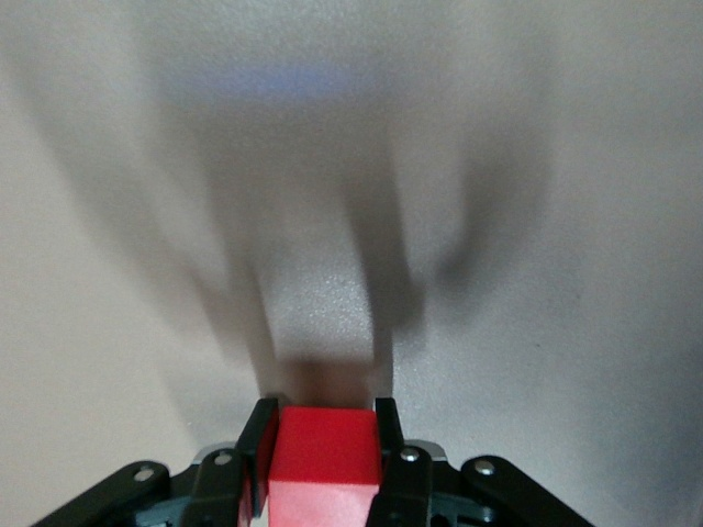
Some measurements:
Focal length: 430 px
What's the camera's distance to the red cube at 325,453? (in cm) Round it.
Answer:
14 centimeters, roughly.
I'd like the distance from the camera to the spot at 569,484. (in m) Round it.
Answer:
0.19 meters, roughly.
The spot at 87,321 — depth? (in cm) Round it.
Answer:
I'd say 15 centimeters.
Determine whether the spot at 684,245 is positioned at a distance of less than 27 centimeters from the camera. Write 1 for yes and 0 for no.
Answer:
1
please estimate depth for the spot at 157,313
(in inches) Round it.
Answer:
It's about 6 inches away.
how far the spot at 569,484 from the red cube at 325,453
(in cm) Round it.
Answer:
Somewhere around 13 centimeters.
